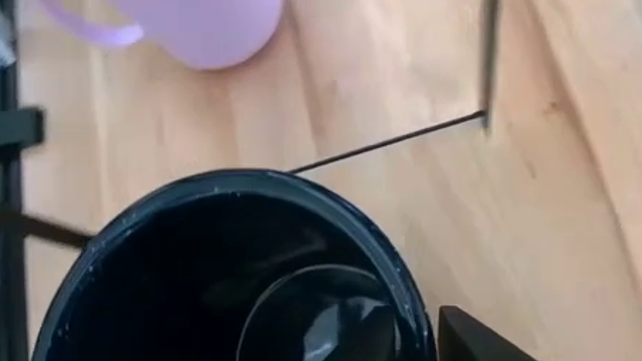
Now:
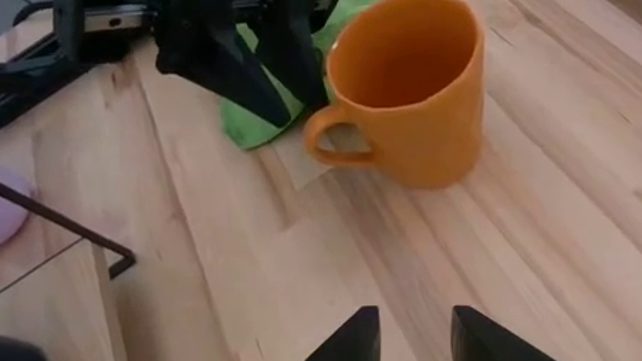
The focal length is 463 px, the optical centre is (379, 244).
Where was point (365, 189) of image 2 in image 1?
out of view
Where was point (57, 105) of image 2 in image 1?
out of view
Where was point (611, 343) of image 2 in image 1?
out of view
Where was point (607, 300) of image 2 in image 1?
out of view
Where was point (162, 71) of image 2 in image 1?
out of view
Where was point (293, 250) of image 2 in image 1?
out of view
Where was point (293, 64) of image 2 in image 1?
out of view
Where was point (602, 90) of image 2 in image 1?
out of view
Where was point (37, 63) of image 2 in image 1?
out of view
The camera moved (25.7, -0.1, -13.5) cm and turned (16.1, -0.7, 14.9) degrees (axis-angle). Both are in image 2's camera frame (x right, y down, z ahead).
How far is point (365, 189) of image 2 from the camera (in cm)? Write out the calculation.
Same point in image 1: out of view, so can't triangulate
Depth by eye: about 34.3 cm
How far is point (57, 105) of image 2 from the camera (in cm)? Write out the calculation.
Same point in image 1: out of view, so can't triangulate
Depth by eye: about 50.8 cm
